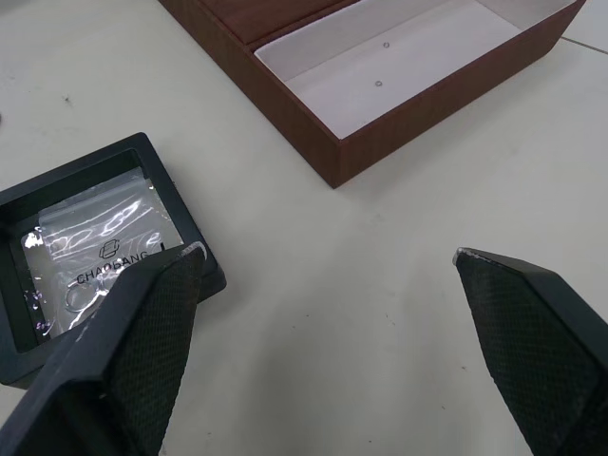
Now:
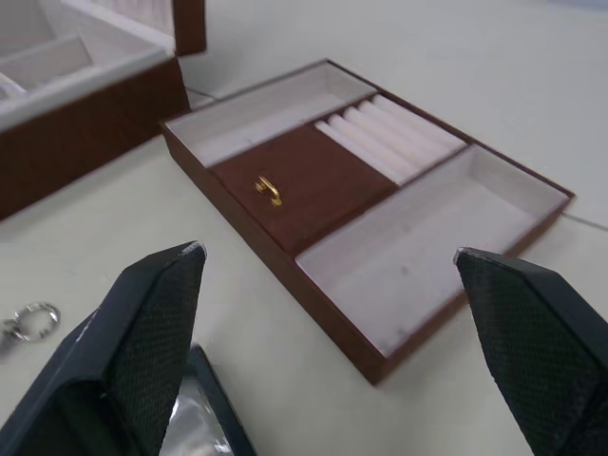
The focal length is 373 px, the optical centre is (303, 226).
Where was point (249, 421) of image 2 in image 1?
[199, 214]
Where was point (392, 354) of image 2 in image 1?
[350, 136]
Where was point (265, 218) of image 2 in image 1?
[224, 11]
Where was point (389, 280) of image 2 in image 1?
[361, 91]
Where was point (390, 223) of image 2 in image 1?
[370, 36]
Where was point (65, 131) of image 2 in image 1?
out of view
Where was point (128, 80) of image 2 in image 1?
out of view
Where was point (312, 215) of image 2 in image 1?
[278, 10]
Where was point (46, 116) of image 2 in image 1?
out of view
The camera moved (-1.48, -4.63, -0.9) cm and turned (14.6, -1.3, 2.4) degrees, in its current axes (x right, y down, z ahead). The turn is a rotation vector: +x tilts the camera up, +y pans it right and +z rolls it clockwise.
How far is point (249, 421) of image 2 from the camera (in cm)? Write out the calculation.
In image 1: (199, 214)
Lens distortion: small
With the camera's turn undone = (199, 214) rotated by (-14.6, 1.3, -2.4) degrees = (207, 315)
Shift in y = 315 - 421 = -106 px
Pixels from centre = 315 - 226 = 89 px
Depth = (focal length × move down - pixels from centre × move ahead) / shift = (373 × (-4.63) - 89 × (-0.9)) / (-106) = (-1726.99 - (-80.1)) / (-106) = -1646.89 / (-106) = 15.5 cm
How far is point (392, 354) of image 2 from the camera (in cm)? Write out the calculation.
In image 1: (350, 136)
Lens distortion: small
With the camera's turn undone = (350, 136) rotated by (-14.6, 1.3, -2.4) degrees = (355, 231)
Shift in y = 231 - 354 = -123 px
Pixels from centre = 231 - 226 = 5 px
Depth = (focal length × move down - pixels from centre × move ahead) / shift = (373 × (-4.63) - 5 × (-0.9)) / (-123) = (-1726.99 - (-4.5)) / (-123) = -1722.49 / (-123) = 14.0 cm
